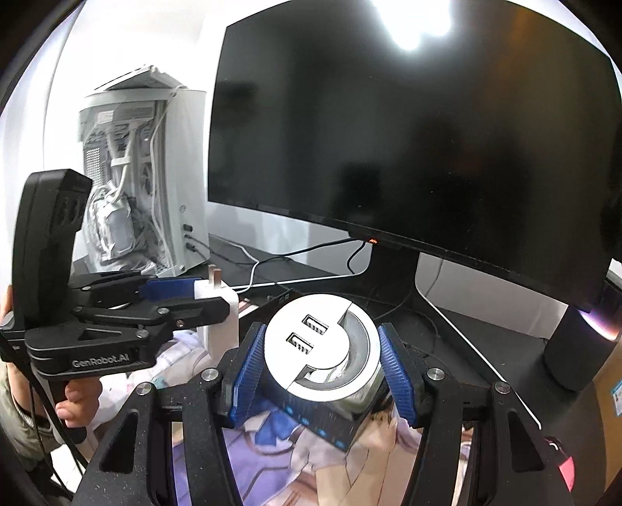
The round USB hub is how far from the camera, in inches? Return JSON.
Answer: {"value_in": 4.3}
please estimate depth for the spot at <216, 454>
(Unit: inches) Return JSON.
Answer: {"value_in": 1.7}
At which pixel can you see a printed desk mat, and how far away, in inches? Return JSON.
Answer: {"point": [280, 459], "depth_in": 7.0}
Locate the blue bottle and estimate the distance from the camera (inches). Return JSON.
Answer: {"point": null, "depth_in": null}
